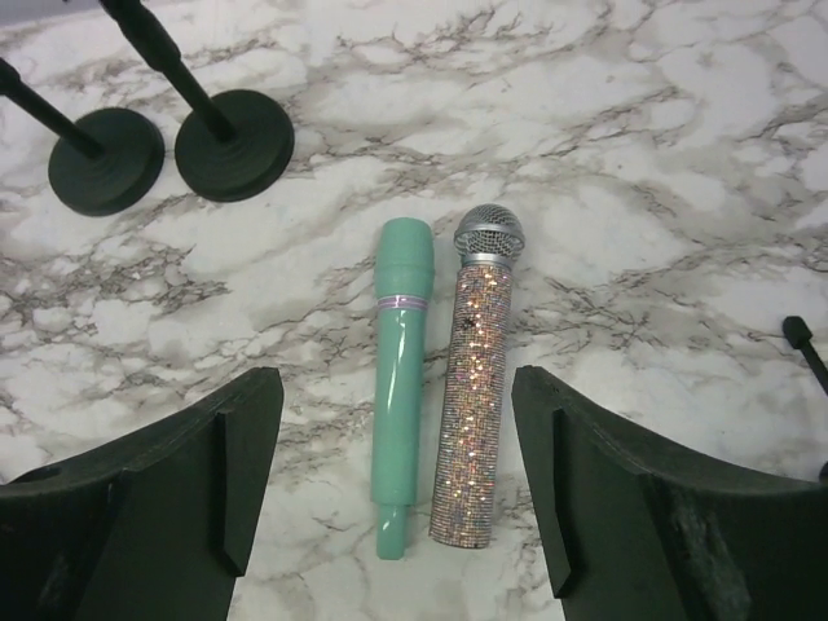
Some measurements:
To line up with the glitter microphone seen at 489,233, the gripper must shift right.
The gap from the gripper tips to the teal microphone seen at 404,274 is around 217 mm.
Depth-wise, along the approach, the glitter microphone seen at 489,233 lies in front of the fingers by 187 mm.
